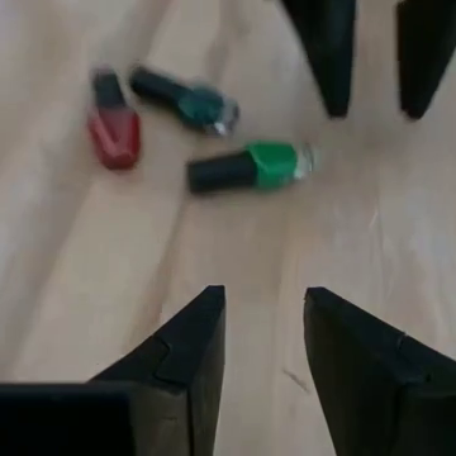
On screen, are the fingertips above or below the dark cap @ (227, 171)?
Below
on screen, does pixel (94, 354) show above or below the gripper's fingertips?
Below
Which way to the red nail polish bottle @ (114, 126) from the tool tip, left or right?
Left
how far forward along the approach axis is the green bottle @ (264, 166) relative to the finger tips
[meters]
0.099 m
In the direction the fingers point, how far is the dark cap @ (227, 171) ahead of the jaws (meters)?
0.097 m
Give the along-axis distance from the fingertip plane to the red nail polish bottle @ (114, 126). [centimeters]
11.3 cm
